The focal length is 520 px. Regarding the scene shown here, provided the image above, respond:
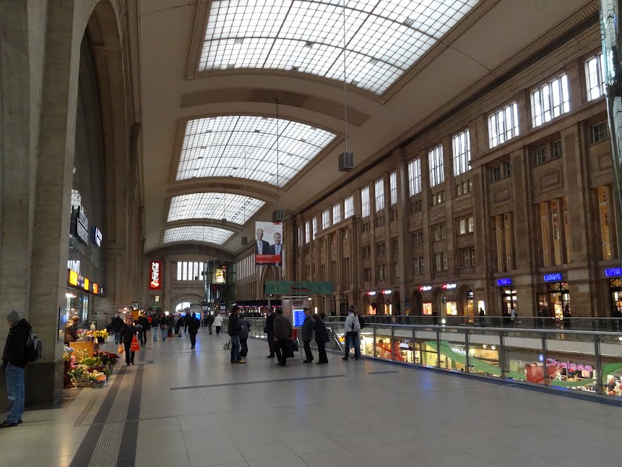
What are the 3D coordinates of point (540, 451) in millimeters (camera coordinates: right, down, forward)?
(2118, 2009, 4717)

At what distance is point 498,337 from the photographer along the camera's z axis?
9.52 m

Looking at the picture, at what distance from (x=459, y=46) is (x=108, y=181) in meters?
19.1

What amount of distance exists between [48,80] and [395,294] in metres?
32.8

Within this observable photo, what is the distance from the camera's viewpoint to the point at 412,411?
6.67m

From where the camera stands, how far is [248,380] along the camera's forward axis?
10.3 m

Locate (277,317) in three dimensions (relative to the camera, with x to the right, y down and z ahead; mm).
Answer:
(-894, 2224, 13667)

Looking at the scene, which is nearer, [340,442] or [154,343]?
[340,442]

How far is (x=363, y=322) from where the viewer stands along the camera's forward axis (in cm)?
1568

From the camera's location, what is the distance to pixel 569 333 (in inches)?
315

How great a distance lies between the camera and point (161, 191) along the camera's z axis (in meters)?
51.0

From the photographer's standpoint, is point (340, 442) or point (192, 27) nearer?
point (340, 442)

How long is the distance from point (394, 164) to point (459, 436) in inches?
1392

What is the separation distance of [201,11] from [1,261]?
18916 mm

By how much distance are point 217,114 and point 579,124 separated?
2244cm

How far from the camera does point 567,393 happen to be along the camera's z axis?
7.52 meters

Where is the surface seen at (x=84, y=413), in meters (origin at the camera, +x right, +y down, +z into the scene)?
(-3.24, 2.58, 7.45)

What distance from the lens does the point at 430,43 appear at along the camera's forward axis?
28.3 meters

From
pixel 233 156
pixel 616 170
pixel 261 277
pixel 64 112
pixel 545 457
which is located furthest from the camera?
pixel 261 277

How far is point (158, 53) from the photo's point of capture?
83.9 ft

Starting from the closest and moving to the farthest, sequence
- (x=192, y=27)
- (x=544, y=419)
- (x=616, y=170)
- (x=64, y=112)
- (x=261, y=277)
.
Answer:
(x=544, y=419) → (x=64, y=112) → (x=616, y=170) → (x=192, y=27) → (x=261, y=277)

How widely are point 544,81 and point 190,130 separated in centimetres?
2431

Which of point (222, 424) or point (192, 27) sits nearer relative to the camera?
point (222, 424)
